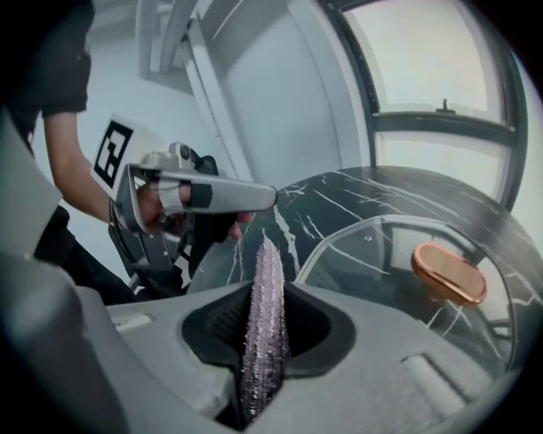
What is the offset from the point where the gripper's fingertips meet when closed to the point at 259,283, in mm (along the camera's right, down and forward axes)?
(-3, -4, -20)

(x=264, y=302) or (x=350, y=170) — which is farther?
(x=350, y=170)

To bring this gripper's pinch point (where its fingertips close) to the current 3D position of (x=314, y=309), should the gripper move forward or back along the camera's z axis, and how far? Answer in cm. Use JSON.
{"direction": "back", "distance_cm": 4.6}

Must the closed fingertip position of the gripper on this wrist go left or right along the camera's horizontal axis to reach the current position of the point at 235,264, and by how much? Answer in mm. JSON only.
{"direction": "left", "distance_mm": 65}

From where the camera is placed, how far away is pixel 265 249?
108mm

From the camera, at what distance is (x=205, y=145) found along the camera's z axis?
0.935 m

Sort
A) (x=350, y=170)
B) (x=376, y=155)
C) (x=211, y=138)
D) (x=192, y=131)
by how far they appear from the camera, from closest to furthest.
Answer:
(x=350, y=170)
(x=376, y=155)
(x=211, y=138)
(x=192, y=131)

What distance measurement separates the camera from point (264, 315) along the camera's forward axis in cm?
6.7

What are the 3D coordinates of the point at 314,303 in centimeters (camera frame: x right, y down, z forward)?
(2.4, 5.1, 6.4)

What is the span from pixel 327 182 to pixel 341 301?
433mm

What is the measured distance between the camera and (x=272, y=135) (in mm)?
701

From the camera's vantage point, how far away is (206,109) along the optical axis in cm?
62.7

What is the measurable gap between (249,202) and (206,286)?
7.63 inches

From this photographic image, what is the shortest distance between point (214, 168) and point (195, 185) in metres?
1.003

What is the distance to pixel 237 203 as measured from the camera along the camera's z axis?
10.9cm

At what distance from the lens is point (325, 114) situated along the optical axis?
44.3cm

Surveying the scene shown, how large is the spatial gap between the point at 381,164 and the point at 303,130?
534 mm

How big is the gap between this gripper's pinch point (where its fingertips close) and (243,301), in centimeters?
3.3

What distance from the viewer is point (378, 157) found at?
60.1 cm

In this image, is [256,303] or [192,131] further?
[192,131]

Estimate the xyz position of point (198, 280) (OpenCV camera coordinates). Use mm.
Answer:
(-150, 128, 220)

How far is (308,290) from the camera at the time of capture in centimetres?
8.3

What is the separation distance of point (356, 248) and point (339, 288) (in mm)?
71

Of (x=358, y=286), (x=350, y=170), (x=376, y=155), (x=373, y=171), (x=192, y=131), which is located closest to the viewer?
(x=358, y=286)

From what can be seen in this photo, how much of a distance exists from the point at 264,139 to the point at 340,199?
0.690 m

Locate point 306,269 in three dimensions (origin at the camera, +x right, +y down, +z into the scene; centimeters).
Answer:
(4.9, 7.7, 17.5)

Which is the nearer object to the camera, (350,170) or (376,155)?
(350,170)
